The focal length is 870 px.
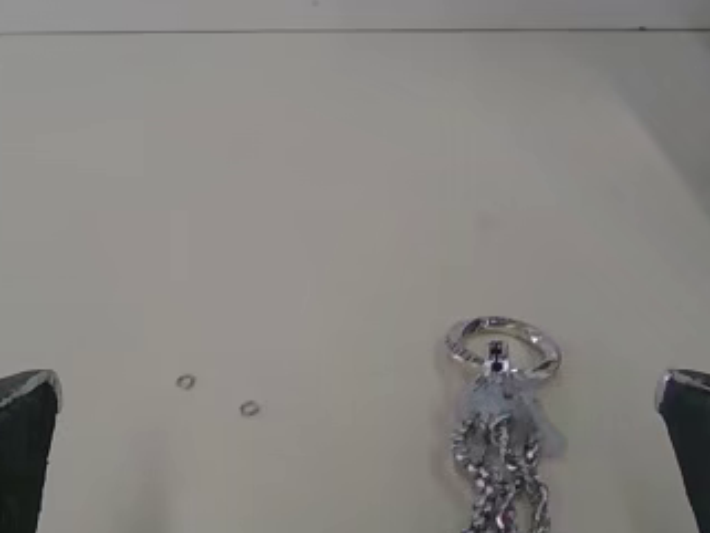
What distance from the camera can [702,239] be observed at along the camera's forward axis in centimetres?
19.7

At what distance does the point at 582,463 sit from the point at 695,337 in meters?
0.04

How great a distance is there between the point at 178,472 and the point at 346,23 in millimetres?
176

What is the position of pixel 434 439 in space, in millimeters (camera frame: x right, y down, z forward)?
(13, 29, 147)

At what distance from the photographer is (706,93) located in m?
0.25

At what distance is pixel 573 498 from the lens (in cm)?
14.0

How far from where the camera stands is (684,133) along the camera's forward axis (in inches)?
9.17

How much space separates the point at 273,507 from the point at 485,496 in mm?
33

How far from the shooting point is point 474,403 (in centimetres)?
15.1

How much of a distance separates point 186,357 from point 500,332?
0.06 meters

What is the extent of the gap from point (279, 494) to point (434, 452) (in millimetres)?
27

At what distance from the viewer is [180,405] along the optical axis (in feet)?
0.49

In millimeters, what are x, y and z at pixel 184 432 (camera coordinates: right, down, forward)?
(-29, 28, 145)

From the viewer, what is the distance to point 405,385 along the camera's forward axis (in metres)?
0.16

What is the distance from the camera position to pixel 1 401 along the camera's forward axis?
8.2cm

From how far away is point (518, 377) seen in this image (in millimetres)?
158

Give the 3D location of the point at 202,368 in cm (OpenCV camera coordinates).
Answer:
(-2.8, 1.8, 15.7)
